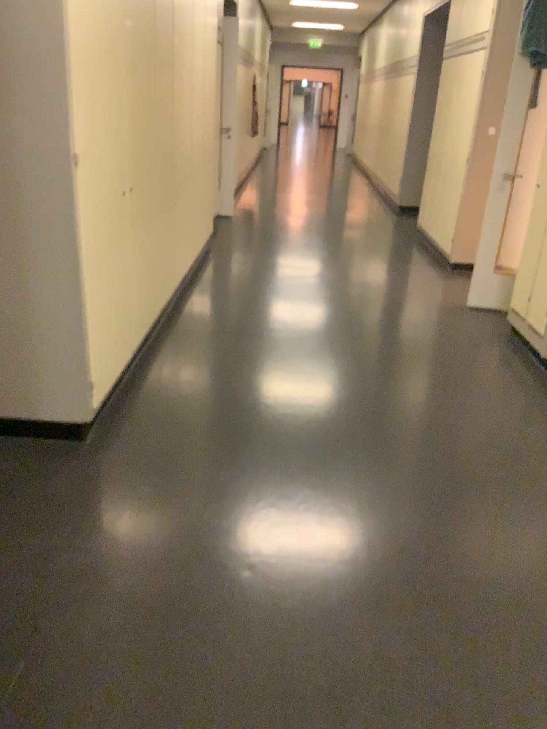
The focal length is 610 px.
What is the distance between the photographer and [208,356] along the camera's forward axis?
11.5ft

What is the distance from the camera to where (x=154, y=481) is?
2.36m

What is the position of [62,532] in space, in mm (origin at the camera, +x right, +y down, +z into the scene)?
(-704, 591, 2055)

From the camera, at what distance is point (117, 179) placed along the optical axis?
2621 mm

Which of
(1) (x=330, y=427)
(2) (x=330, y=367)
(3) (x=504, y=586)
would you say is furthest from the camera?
(2) (x=330, y=367)

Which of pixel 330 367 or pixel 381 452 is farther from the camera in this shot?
pixel 330 367

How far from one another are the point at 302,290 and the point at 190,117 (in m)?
1.51

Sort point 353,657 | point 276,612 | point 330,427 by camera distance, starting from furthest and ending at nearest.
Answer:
point 330,427
point 276,612
point 353,657

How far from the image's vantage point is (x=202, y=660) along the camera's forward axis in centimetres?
161

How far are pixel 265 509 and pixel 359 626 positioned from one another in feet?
1.92

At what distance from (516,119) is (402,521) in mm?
3153

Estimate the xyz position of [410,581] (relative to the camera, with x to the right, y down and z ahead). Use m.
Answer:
(0.44, 0.71, 1.95)

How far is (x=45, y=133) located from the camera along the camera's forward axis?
6.90 feet

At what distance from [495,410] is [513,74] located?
8.10 ft

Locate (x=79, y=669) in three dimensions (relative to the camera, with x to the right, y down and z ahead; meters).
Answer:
(-0.49, 0.80, 1.57)

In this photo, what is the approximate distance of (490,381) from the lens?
343 centimetres

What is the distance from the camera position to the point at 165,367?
3332mm

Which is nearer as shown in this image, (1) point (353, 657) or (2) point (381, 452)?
(1) point (353, 657)

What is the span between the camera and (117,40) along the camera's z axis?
249 centimetres

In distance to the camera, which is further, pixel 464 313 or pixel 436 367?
pixel 464 313

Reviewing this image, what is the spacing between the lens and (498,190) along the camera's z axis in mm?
4344

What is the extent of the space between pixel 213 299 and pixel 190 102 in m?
1.41

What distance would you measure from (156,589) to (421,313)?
3139 millimetres
